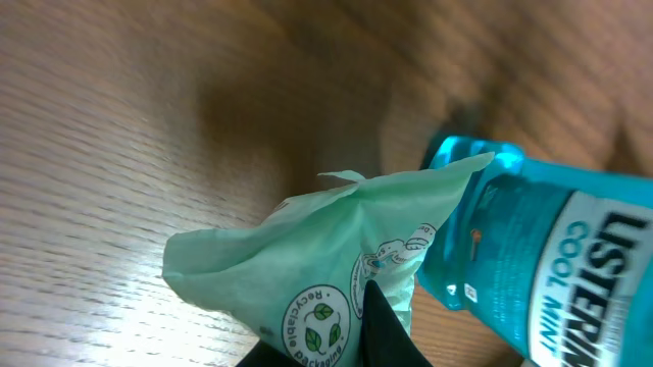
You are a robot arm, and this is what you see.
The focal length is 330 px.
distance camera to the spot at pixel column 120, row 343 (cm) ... 13.5
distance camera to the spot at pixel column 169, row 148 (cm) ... 12.5
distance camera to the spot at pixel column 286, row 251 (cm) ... 7.0
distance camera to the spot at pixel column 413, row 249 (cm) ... 9.0
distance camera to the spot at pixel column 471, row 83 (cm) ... 16.2
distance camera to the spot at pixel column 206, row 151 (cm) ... 12.9
